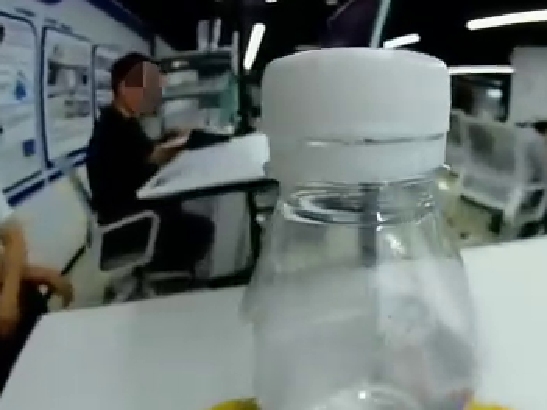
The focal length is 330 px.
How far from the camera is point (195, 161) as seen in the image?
0.484m

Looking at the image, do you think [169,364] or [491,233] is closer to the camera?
[169,364]

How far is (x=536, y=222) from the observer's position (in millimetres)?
1518

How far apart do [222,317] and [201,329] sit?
2.9 centimetres

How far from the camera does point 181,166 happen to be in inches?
18.42

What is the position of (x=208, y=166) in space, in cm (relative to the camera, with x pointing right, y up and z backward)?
(-8.9, 5.3, -43.9)

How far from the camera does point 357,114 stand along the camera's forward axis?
0.171 ft

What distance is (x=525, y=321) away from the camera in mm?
259

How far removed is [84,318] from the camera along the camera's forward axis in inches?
14.40

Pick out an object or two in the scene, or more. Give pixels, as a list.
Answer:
- clear plastic bottle [362,328]

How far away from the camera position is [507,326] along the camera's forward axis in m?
0.259

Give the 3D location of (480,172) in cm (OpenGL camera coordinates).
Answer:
(121.4, 23.6, -169.0)

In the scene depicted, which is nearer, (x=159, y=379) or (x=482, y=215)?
(x=159, y=379)

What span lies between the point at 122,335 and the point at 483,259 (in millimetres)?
488

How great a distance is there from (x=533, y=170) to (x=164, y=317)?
1.872 meters

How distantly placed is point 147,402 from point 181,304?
15.1 centimetres

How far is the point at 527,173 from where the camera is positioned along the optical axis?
140.1 cm

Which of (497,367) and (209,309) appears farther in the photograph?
(209,309)
